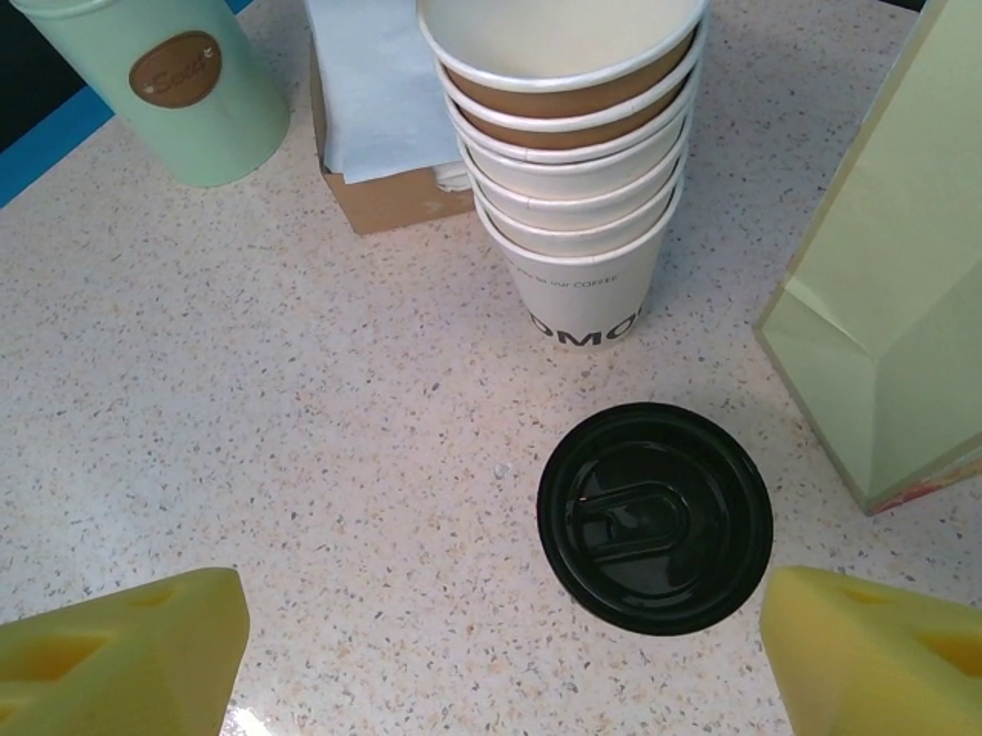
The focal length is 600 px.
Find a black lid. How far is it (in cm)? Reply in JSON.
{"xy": [655, 517], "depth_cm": 25.3}
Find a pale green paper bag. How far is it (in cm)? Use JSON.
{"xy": [906, 261], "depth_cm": 20.9}
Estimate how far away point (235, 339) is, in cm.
38.2
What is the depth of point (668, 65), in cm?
17.1
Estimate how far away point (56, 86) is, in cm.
52.2
